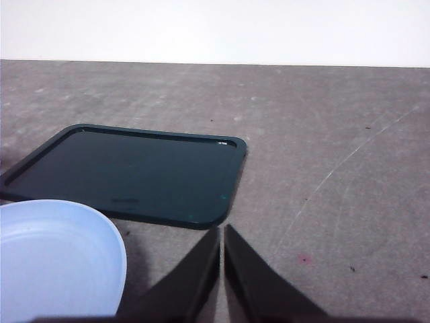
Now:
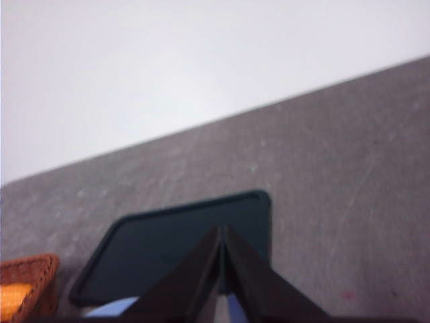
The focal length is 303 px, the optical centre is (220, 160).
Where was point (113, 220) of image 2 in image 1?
[68, 125]
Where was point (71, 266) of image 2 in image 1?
[7, 156]
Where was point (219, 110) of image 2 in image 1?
[216, 54]
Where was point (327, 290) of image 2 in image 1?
[283, 248]
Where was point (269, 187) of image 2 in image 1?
[248, 139]
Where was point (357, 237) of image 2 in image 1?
[327, 207]
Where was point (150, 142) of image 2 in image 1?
[132, 64]
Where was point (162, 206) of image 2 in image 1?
[128, 127]
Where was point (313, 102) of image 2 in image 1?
[315, 76]
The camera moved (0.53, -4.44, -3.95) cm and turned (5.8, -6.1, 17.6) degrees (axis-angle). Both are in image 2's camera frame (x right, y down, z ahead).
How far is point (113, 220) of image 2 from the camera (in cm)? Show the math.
In image 1: (68, 125)
Lens distortion: small
With the camera's turn undone = (68, 125) rotated by (-5.8, 6.1, -17.6) degrees = (107, 197)
Shift in y = 197 - 220 = -23 px
Pixels from centre = 197 - 160 = 37 px
Depth = (focal length · move down - pixels from centre · move ahead) / shift = (303 · (-4.44) - 37 · (-3.95)) / (-23) = (-1345.32 - (-146.15)) / (-23) = -1199.17 / (-23) = 52.1 cm
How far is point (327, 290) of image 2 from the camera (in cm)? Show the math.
In image 1: (283, 248)
Lens distortion: small
With the camera's turn undone = (283, 248) rotated by (-5.8, 6.1, -17.6) degrees = (350, 255)
Shift in y = 255 - 290 = -35 px
Pixels from centre = 255 - 160 = 95 px
Depth = (focal length · move down - pixels from centre · move ahead) / shift = (303 · (-4.44) - 95 · (-3.95)) / (-35) = (-1345.32 - (-375.25)) / (-35) = -970.07 / (-35) = 27.7 cm
